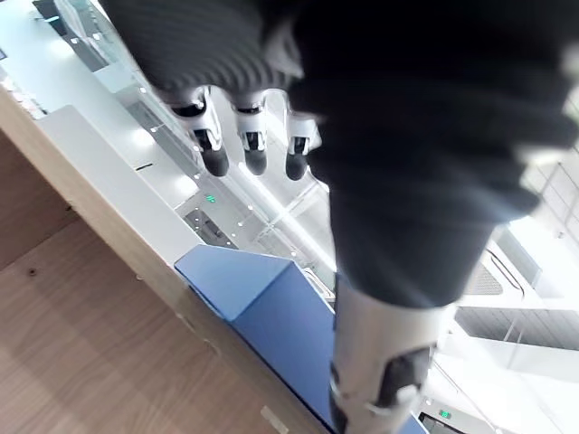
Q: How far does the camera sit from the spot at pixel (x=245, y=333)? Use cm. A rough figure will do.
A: about 13 centimeters
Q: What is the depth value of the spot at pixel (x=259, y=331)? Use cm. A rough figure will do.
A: about 14 centimeters
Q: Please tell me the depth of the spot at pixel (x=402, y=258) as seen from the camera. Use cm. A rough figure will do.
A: about 6 centimeters
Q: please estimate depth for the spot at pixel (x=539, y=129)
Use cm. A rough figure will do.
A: about 5 centimeters
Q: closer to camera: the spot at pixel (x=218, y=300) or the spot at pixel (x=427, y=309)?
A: the spot at pixel (x=427, y=309)
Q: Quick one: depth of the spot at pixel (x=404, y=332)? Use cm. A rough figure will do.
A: about 8 centimeters
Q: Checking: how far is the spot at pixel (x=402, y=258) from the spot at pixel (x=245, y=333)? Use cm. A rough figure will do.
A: about 10 centimeters
